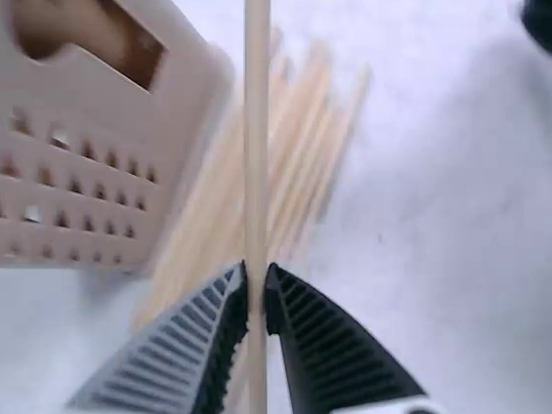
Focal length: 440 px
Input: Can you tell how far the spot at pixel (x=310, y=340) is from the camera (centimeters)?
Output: 9.9 centimeters
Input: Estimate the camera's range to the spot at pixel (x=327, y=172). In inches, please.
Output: 9.3 inches
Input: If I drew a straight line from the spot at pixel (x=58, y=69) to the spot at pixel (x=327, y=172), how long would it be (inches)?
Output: 5.3 inches
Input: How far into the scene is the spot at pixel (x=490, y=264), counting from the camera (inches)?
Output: 8.1 inches
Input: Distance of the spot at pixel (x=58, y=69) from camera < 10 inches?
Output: Yes
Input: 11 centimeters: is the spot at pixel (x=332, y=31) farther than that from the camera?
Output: Yes
